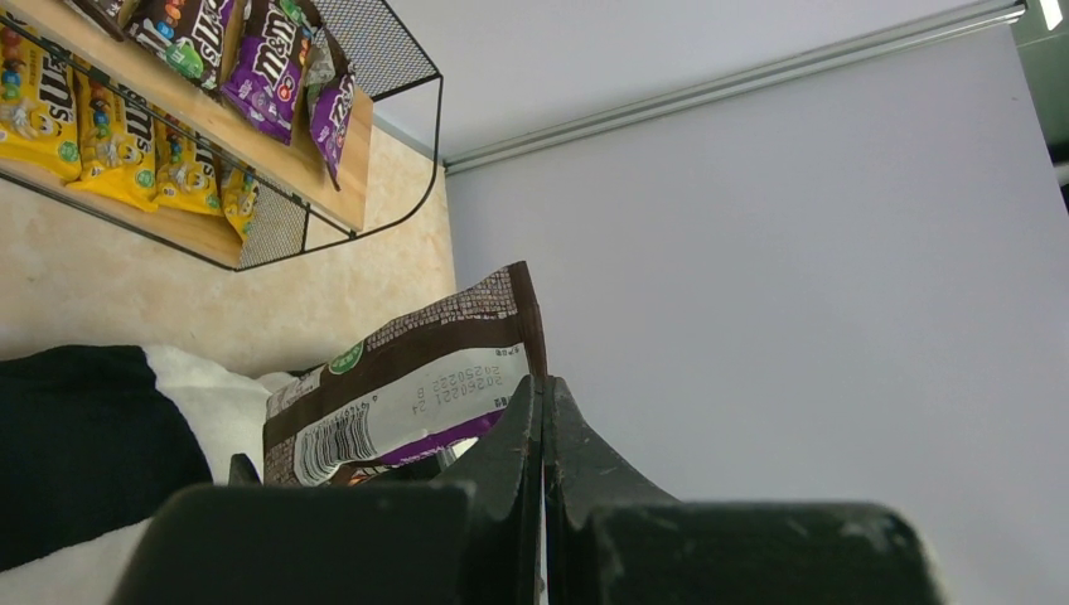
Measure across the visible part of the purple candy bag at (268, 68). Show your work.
Physical span ~ 4.7 cm
Edges: (238, 62), (301, 75)
Span in pixels = sqrt((301 - 238)**2 + (75 - 62)**2) = 64 px
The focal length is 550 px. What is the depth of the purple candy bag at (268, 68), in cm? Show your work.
Depth = focal length * physical span / span in pixels = 550 * 4.7 / 64 = 40.4 cm
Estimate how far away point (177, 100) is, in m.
0.348
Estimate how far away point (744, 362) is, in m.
0.888
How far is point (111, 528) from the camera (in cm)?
3.2
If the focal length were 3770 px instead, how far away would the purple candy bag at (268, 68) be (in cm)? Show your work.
Depth = focal length * physical span / span in pixels = 3770 * 4.7 / 64 = 276.9 cm
